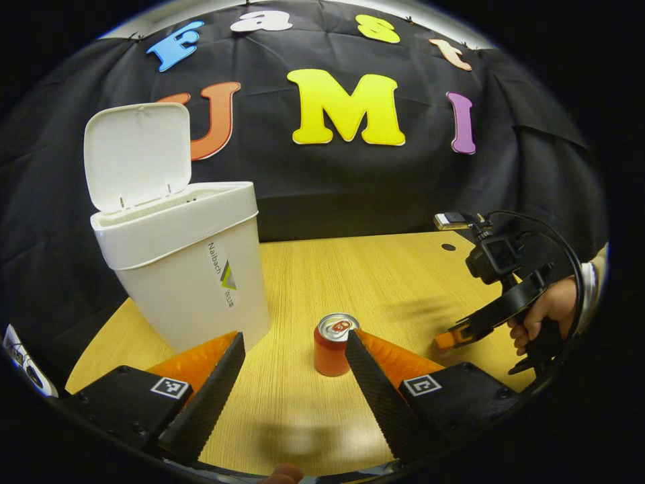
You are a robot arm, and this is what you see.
> Next, the distance between the red pop can at (x=333, y=344) and the white bin at (x=193, y=269).
Roughly 18.6cm in a straight line.
> Need the closer of the red pop can at (x=333, y=344) and the white bin at (x=193, y=269) to the camera.
I'd say the white bin.
> What's nearer the camera in this picture, pixel (x=161, y=111) or pixel (x=465, y=300)?
It's pixel (x=161, y=111).
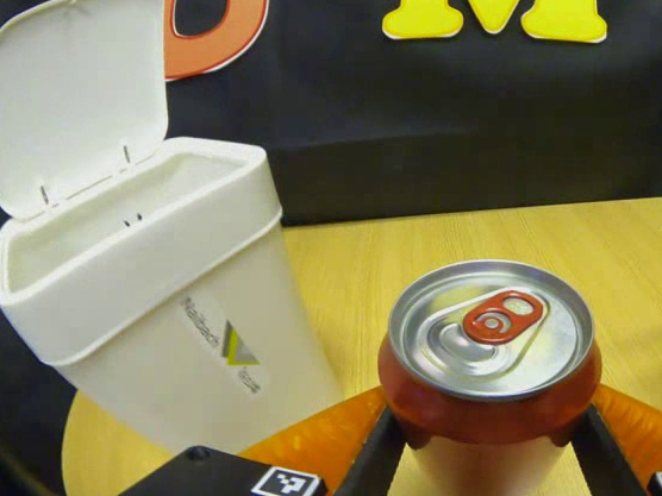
> Next, the distance between the pop can at (x=488, y=378) and pixel (x=528, y=359).
Roughly 1.2cm in a straight line.
> What's nearer the camera in this picture, the pop can at (x=488, y=378) or pixel (x=545, y=117)?
It's the pop can at (x=488, y=378).
